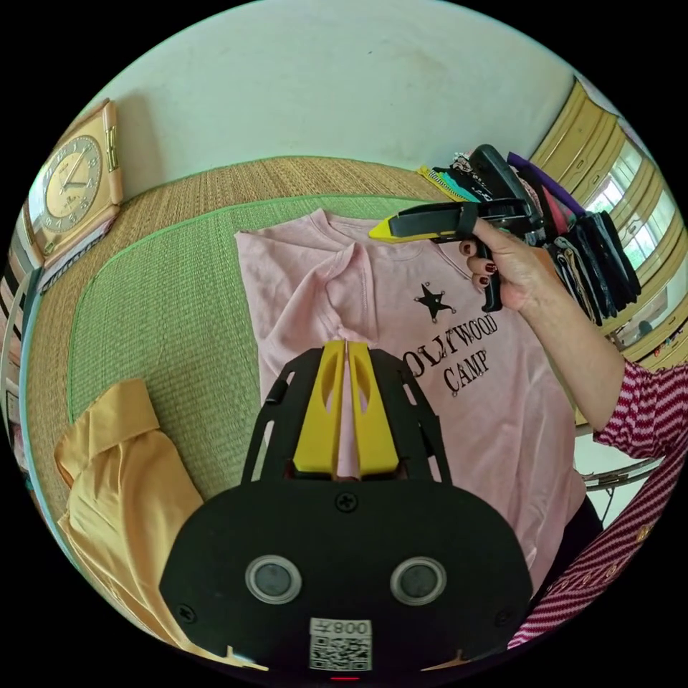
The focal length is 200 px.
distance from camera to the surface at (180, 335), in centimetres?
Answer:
~16.4 cm
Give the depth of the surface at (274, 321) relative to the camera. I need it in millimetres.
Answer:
~190 mm
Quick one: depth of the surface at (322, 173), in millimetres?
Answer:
~352 mm
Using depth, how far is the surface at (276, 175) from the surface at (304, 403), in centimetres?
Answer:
~47.3 cm
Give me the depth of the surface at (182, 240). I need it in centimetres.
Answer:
~20.6 cm
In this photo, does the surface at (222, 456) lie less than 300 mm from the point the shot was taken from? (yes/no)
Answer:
yes
